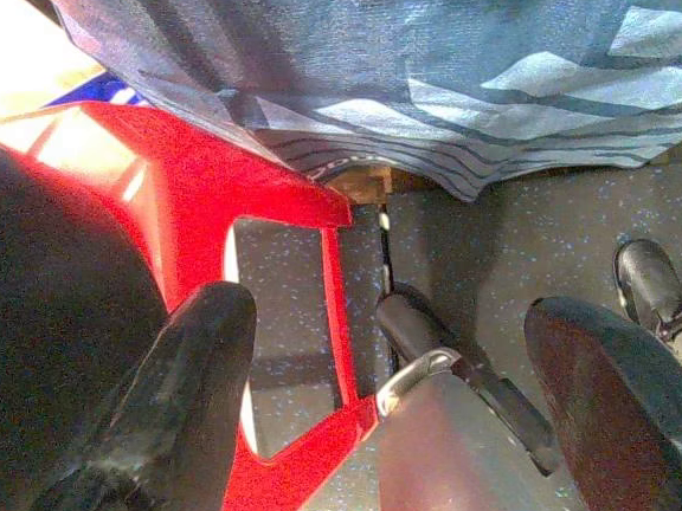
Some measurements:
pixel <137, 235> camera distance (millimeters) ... 240
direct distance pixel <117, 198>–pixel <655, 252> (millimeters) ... 612
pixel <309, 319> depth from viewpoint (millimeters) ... 635
